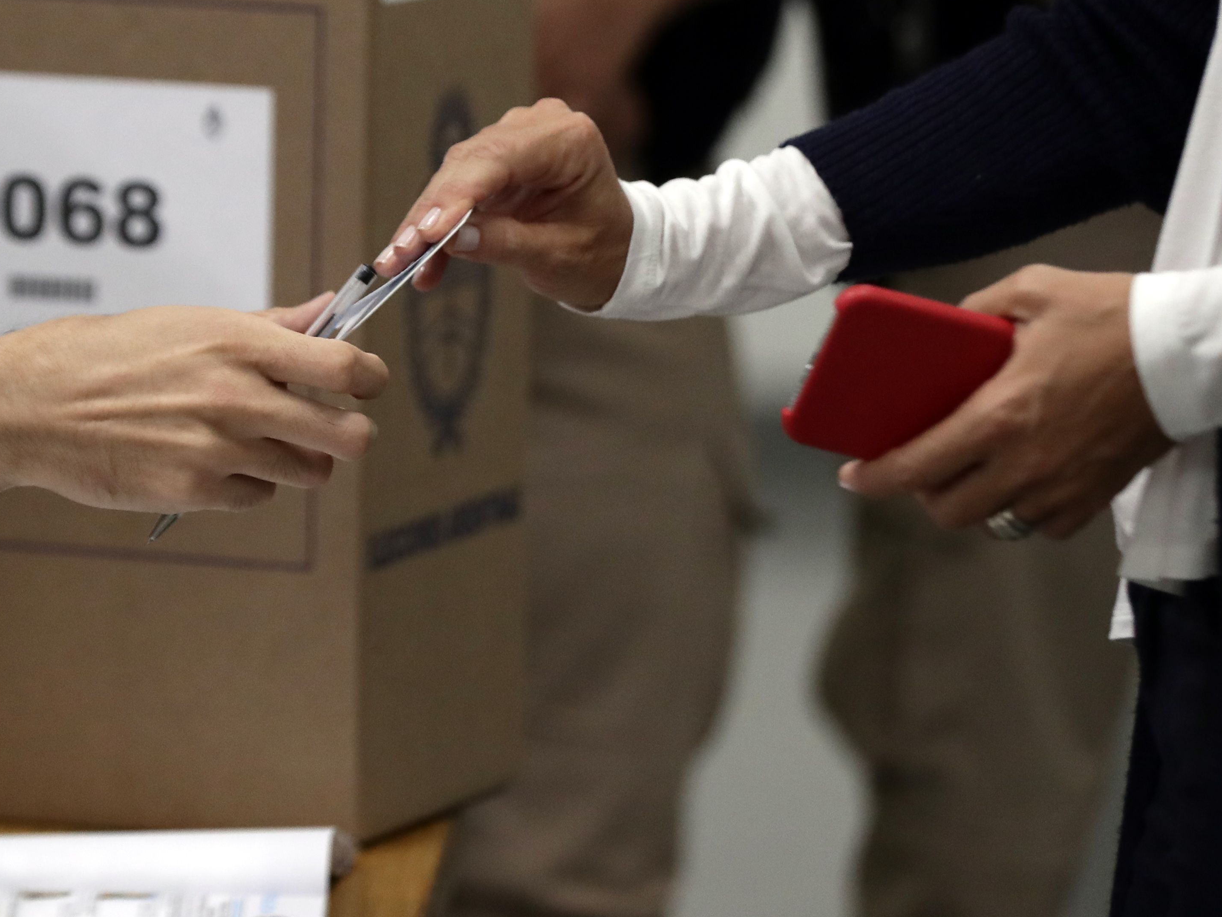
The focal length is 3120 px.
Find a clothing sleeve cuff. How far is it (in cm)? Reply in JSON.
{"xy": [1168, 352], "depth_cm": 132.2}
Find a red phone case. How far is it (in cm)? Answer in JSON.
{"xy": [892, 370], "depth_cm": 136.4}
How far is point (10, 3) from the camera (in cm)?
154.1
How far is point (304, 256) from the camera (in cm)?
151.4
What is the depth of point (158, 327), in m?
1.338
